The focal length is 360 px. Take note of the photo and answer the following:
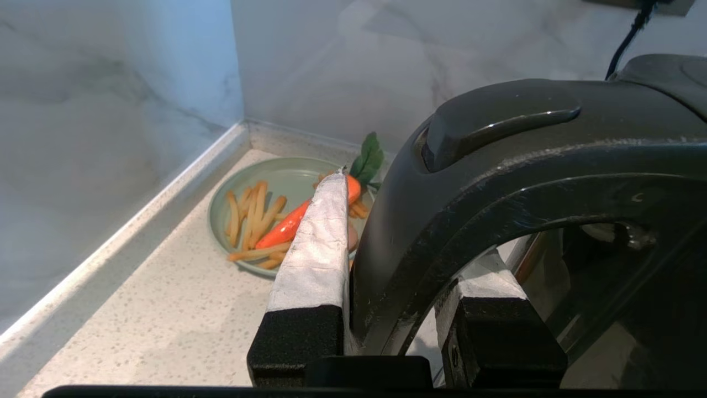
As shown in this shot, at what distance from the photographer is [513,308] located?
0.083 meters

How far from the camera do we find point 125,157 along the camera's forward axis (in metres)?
0.354

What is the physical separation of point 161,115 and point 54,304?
208 mm

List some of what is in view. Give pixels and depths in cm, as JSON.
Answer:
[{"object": "loop handle", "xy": [496, 183], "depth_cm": 7.4}]

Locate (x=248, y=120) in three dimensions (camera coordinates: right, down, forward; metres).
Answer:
(-0.162, -0.131, 0.541)

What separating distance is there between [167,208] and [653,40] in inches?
20.73

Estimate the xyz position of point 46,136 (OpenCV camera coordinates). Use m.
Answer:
(-0.239, -0.055, 0.273)

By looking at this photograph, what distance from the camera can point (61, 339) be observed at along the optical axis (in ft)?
1.032

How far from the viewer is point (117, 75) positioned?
0.324 m

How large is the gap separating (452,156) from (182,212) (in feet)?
1.395

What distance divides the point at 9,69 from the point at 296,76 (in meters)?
0.271

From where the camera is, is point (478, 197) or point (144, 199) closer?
point (478, 197)

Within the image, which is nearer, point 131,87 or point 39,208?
point 39,208

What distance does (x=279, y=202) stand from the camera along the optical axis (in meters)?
0.458

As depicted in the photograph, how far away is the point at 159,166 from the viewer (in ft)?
1.326

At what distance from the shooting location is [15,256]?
0.272 m

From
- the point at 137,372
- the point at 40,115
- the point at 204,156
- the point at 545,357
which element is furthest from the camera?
the point at 204,156

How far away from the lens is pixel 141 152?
37.3 centimetres
